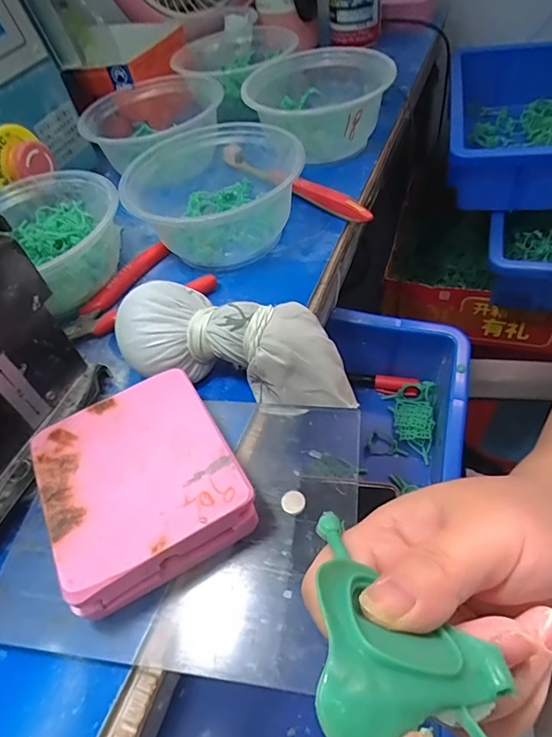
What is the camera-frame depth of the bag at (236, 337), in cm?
27.6
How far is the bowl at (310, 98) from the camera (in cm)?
43.9
